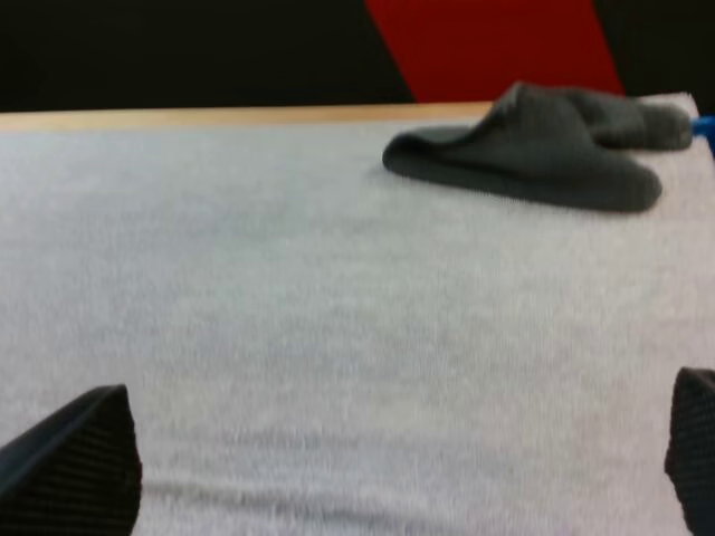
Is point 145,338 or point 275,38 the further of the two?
point 275,38

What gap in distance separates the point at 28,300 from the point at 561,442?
43.8cm

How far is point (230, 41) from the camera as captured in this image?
1097 mm

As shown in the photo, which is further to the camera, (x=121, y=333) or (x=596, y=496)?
(x=121, y=333)

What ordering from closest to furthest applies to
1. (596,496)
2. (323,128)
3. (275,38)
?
(596,496), (323,128), (275,38)

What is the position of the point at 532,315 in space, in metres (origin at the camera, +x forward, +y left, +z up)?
(0.473, -0.116, -0.026)

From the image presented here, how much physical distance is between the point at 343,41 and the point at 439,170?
543 millimetres

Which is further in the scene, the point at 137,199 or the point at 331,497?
the point at 137,199

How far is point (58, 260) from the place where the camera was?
604mm

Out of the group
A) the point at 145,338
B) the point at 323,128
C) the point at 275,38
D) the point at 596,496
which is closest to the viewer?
the point at 596,496

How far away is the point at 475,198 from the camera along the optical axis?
0.587m

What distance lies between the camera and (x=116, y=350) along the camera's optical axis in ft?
1.652

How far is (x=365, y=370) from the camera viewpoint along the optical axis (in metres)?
0.454

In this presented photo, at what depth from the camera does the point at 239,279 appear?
0.546 meters

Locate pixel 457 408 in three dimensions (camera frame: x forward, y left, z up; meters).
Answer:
(0.421, -0.057, -0.080)

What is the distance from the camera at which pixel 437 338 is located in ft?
1.535

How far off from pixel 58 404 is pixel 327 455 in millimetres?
199

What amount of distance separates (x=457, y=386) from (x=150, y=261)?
0.967ft

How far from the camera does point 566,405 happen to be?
41.2cm

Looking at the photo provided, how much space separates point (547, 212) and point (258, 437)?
0.296m

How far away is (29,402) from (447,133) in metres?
0.391

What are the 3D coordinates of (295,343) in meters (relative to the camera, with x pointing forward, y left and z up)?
(0.482, 0.050, -0.046)

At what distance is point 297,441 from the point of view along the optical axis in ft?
1.370
